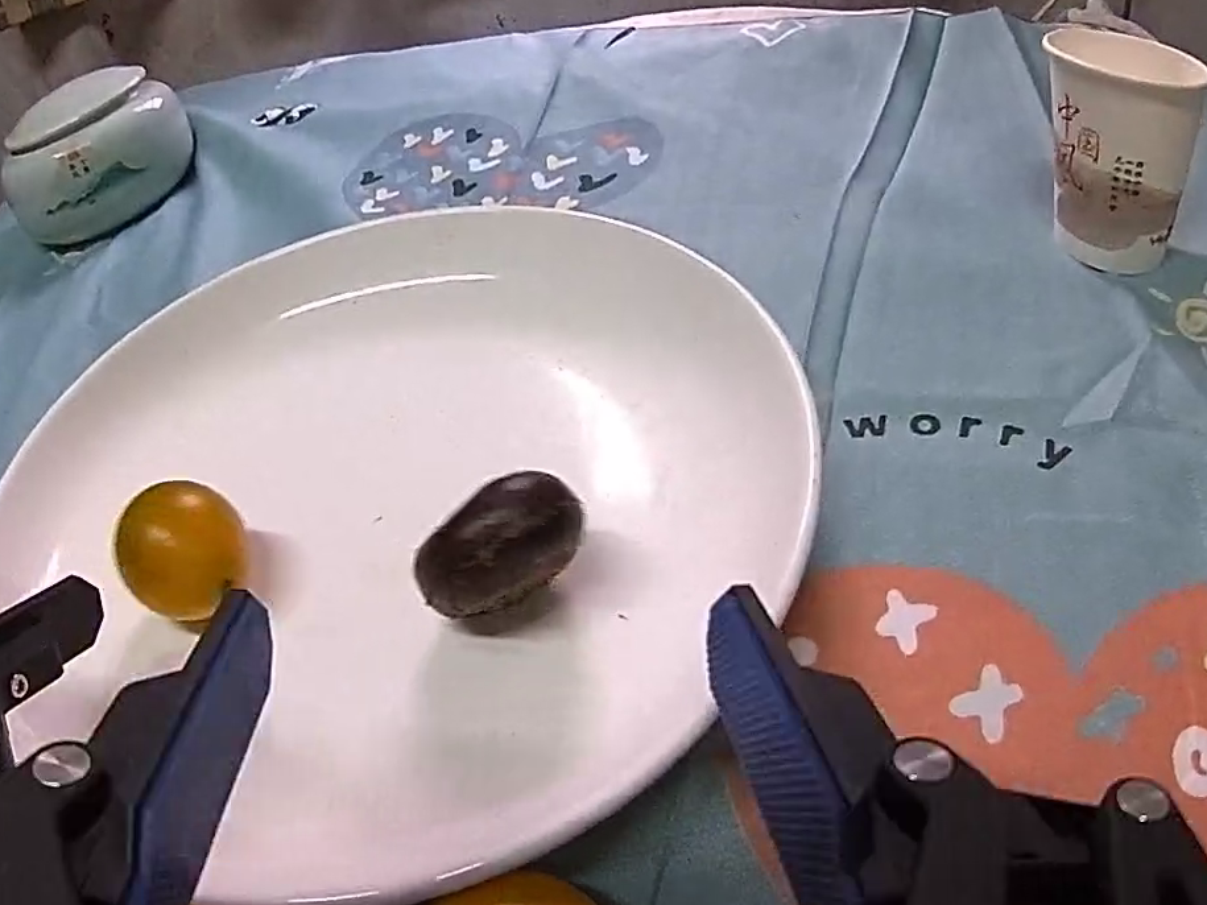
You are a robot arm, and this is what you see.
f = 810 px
If you stood behind the lens, would the paper cup be on your right compared to the dark fruit at pixel <508, 542>?
Answer:
Yes
In 'from the camera, the dark fruit at pixel <508, 542> is on the ___ of the paper cup', which option is correct, left or right?
Answer:
Left
Sweeping your gaze up the frame from its lower edge, which would you notice first, the paper cup or the dark fruit at pixel <508, 542>?
Answer:
The dark fruit
